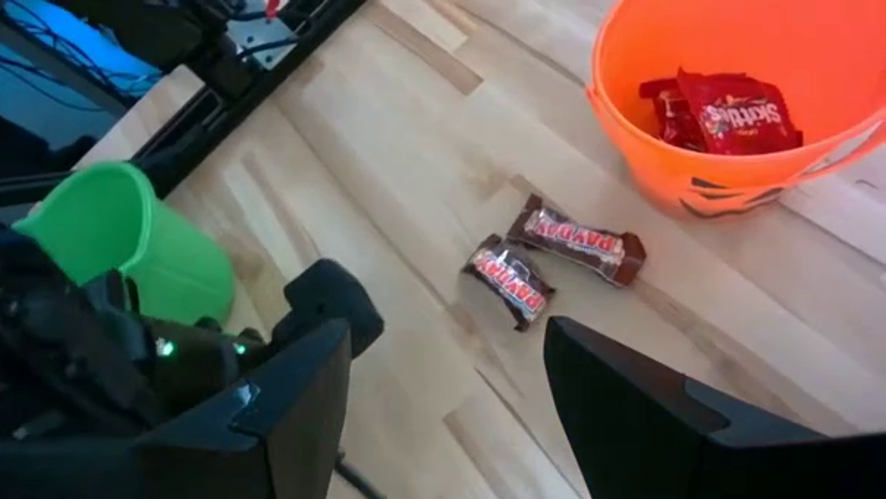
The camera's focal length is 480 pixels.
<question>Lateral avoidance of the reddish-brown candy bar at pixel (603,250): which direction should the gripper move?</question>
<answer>Left.</answer>
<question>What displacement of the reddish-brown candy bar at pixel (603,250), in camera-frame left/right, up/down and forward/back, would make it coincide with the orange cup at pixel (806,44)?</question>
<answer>Right: 10.7cm, up: 12.3cm and back: 4.1cm.</answer>
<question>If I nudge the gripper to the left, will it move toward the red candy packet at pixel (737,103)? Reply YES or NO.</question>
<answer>NO.</answer>
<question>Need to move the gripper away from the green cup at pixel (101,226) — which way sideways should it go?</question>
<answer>Right.</answer>
